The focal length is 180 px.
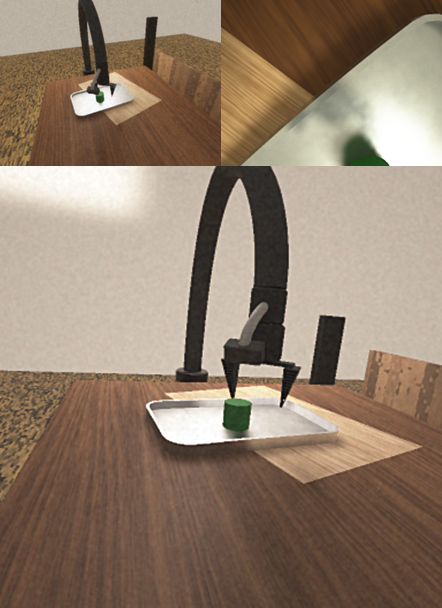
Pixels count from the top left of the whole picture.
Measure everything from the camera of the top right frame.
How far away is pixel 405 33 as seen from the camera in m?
0.113

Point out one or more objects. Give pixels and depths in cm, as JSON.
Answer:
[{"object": "tray", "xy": [387, 118], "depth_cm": 14.3}]

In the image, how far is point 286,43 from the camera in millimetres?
135

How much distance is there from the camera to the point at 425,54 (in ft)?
0.428

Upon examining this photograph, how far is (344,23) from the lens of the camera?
131mm

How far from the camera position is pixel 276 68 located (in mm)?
139
